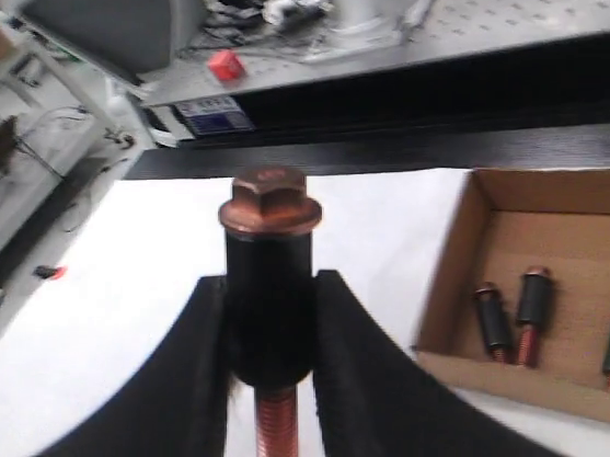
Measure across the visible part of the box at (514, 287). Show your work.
True size ≈ 15.9 cm
Opposite edges: (514, 170), (514, 399)
Size in the image = 399 - 170 = 229 px
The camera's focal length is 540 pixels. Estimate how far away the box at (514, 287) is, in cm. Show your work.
Depth = focal length * true size / size in the image = 540 * 15.9 / 229 = 37.5 cm
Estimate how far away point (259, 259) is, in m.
0.10
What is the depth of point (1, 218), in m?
2.60
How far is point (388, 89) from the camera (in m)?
0.61
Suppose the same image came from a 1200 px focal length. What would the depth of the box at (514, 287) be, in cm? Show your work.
Depth = focal length * true size / size in the image = 1200 * 15.9 / 229 = 83.3 cm
